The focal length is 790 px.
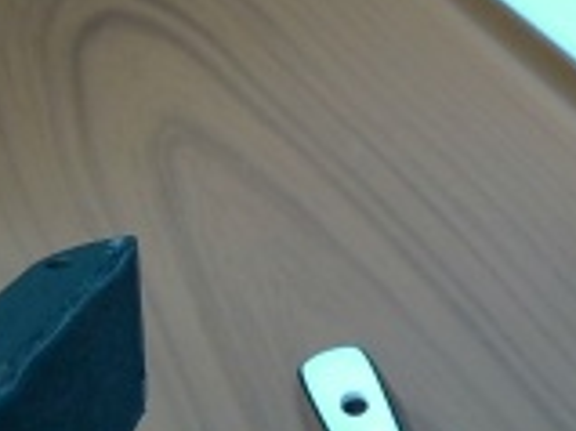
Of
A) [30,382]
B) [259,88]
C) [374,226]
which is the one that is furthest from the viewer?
[259,88]

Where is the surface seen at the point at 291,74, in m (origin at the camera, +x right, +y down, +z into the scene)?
(0.002, -0.048, 0.270)

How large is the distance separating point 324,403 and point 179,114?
11.8 cm

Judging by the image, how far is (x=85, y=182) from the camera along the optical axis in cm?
24.6

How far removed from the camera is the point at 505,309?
0.20 metres

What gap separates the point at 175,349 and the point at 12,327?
0.13 meters

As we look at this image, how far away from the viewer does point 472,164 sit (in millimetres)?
236

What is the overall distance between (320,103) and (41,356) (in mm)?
194

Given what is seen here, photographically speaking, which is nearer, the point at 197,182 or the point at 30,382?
the point at 30,382

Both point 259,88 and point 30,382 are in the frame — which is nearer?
point 30,382

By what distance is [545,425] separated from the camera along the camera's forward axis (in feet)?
0.59

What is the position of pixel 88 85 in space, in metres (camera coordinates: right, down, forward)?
(-0.066, -0.044, 0.275)

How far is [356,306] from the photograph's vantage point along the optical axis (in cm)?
20.8

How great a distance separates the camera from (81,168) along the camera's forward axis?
250 mm

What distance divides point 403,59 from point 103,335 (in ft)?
0.67

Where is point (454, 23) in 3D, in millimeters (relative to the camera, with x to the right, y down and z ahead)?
(60, -69, 279)

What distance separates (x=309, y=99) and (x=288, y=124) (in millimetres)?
13

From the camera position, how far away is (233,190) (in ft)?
0.78

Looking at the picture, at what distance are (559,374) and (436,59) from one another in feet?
0.41

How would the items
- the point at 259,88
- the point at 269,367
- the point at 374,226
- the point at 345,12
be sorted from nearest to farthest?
1. the point at 269,367
2. the point at 374,226
3. the point at 259,88
4. the point at 345,12

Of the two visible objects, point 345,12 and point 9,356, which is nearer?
point 9,356

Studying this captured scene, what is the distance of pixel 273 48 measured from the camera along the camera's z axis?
0.917 feet

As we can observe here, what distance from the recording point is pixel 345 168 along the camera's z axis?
0.24m
